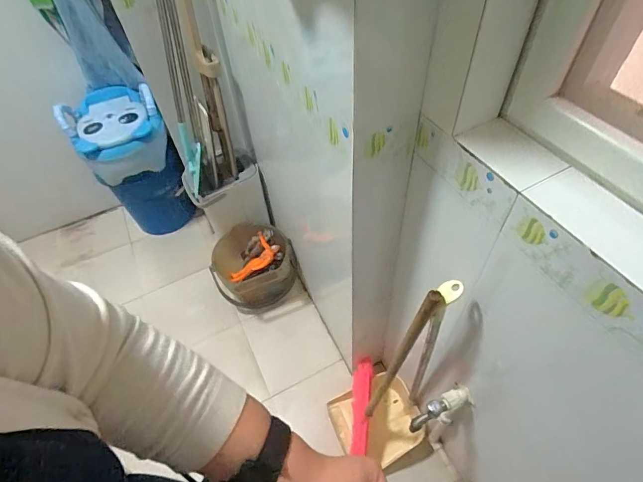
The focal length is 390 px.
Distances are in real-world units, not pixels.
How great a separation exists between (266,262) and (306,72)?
66.3 cm

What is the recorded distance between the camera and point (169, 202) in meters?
1.605

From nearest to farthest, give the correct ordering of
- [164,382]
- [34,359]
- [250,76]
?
[34,359]
[164,382]
[250,76]

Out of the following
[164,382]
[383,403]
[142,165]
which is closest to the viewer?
[164,382]

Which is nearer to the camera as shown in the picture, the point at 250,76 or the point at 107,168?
the point at 250,76

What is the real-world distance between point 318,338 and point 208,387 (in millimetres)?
1017

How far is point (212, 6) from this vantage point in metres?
0.831

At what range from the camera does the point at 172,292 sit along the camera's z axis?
4.830ft

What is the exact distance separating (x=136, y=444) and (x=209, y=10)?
2.791ft

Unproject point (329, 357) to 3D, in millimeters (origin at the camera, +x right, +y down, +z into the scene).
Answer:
(27, 390, 1294)

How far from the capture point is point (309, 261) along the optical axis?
1.433 m

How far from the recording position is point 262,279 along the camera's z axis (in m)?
1.270

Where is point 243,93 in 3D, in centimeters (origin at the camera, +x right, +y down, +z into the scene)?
(-22.7, -43.0, 112.9)

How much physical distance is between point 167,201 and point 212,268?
458 mm

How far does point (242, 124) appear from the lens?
1.250m

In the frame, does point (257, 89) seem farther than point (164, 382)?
Yes

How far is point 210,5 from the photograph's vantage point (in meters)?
0.829

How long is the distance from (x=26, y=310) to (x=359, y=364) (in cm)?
101.7

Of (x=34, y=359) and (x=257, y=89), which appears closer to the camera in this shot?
(x=34, y=359)

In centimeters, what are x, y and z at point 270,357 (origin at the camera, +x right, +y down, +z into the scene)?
(-17.4, 39.6, 132.0)

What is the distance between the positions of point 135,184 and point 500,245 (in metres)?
1.394

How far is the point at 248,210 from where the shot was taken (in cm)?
157.5

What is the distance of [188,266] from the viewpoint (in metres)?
1.710
